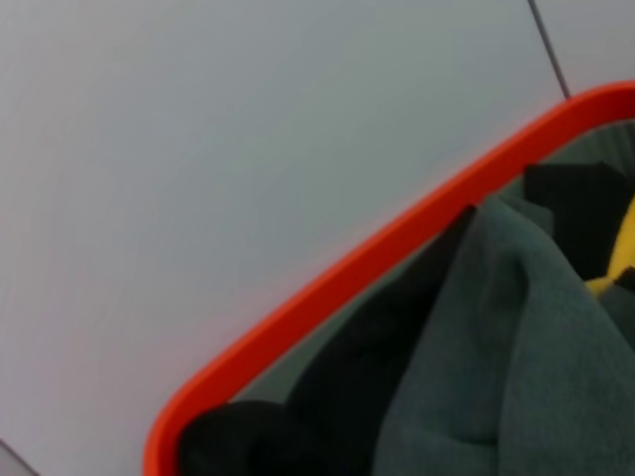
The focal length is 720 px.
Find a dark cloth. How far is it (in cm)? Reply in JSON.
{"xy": [587, 196], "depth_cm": 38.9}
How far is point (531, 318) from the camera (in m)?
0.280
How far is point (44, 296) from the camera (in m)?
0.345
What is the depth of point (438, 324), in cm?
32.6
